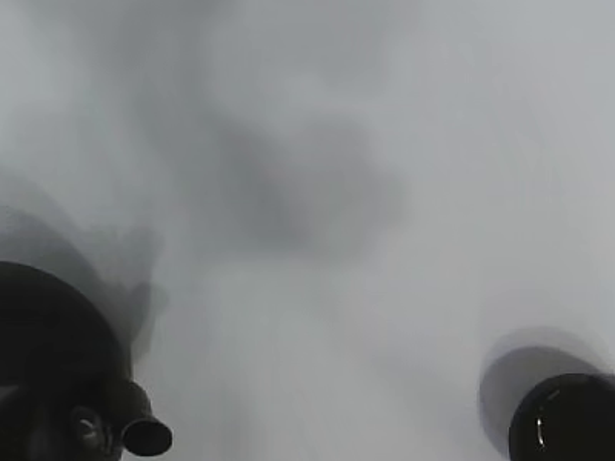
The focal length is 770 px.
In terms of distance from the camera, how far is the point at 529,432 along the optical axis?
0.32 meters

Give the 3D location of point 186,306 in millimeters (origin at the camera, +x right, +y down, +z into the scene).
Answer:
(-61, 38, 387)

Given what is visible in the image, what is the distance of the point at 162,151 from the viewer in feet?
1.28

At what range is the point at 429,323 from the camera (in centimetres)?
34.5

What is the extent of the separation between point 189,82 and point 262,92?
4.0cm

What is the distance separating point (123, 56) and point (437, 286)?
199 millimetres

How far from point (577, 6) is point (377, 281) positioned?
5.66 inches

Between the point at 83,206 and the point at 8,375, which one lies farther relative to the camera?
the point at 83,206

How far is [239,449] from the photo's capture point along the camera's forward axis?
0.38m

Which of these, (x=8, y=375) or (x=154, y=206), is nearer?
(x=8, y=375)

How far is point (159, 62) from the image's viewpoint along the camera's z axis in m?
0.39

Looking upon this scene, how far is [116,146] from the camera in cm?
39.9

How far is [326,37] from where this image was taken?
360 millimetres

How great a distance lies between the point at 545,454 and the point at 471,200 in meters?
0.11

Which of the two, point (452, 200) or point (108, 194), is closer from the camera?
point (452, 200)

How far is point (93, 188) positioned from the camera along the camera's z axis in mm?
404

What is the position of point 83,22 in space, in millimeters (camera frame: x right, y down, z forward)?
(-118, -110, 405)
